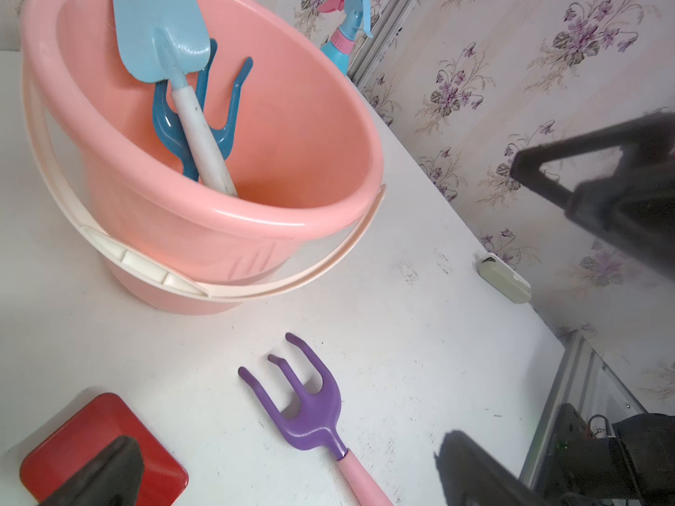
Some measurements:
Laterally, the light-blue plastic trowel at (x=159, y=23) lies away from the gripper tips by 8.9 centimeters left.
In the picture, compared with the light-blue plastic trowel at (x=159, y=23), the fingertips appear lower.
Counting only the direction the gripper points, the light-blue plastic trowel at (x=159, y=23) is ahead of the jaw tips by 19.7 centimeters.
